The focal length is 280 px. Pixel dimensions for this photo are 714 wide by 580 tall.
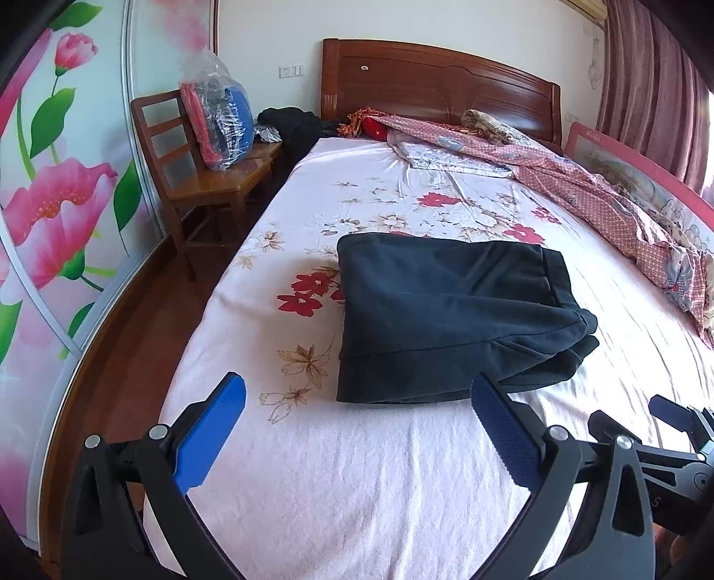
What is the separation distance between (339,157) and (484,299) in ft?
2.709

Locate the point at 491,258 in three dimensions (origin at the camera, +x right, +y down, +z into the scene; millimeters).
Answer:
(171, -52, 317)

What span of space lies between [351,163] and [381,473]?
86.7 centimetres

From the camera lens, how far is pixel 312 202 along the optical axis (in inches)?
22.88

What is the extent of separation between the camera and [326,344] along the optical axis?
30.3 centimetres

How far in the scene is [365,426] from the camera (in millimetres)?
234

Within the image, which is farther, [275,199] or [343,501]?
[275,199]

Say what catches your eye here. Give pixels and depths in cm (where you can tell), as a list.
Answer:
- floral bed sheet [358, 467]: 20.6 cm
- wooden chair [200, 179]: 90.0 cm
- wooden headboard [437, 84]: 129.8 cm
- flowered wardrobe door [57, 200]

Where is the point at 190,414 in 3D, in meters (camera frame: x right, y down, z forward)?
(-0.057, 0.039, 0.076)

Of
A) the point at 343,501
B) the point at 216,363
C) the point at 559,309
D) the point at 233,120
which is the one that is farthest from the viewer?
the point at 233,120

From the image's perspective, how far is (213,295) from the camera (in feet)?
1.167

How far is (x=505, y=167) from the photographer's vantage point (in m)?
0.877

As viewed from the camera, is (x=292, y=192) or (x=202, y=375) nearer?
(x=202, y=375)

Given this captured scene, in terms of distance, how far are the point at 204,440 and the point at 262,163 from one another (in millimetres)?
1150

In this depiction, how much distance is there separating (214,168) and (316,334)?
41.07 inches

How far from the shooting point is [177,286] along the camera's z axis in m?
1.091

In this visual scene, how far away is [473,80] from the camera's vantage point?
1.256 metres

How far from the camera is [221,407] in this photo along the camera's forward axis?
89 millimetres
